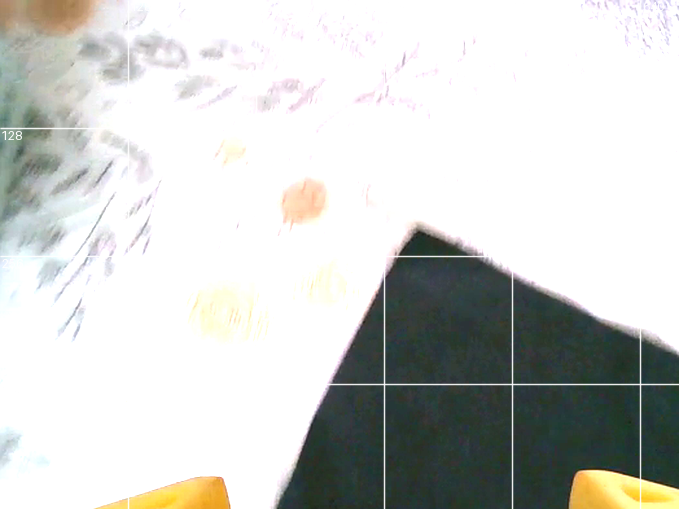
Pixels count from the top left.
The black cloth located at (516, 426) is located 4 inches from the end effector's fingertips.
